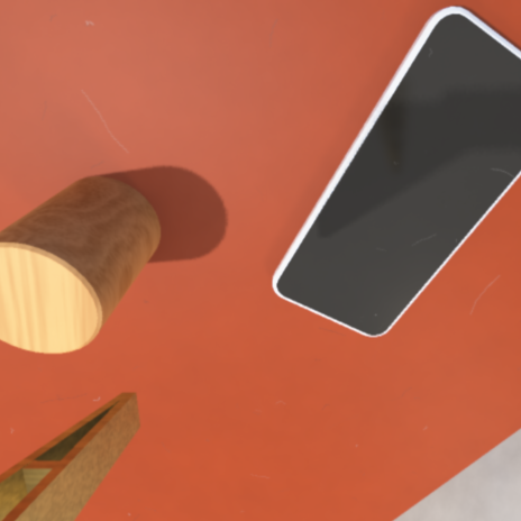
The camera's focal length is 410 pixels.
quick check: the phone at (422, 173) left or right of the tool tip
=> Right
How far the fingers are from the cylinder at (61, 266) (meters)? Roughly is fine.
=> 0.10 metres
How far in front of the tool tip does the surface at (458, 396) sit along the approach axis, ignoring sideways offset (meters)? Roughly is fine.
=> 0.15 metres
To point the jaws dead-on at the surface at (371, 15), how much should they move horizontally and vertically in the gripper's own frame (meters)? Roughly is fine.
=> 0.01 metres right / 0.12 metres up
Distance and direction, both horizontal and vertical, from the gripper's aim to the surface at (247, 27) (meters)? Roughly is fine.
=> 0.03 metres left / 0.12 metres up
